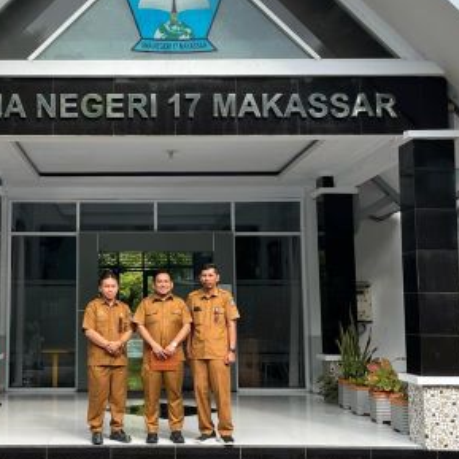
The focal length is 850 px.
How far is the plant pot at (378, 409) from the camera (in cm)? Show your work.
Edges: (379, 391), (380, 424)
Real size ≈ 36.7 cm
Size in pixels = √((380 − 379)² + (424 − 391)²) = 33 px
Distance from the camera = focal length × real size ÷ size in pixels = 850 × 36.7 ÷ 33 = 945.3 cm
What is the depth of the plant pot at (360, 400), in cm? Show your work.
Edges: (360, 385), (360, 415)
Real size ≈ 36.5 cm
Size in pixels = 415 − 385 = 30 px
Distance from the camera = focal length × real size ÷ size in pixels = 850 × 36.5 ÷ 30 = 1034.2 cm
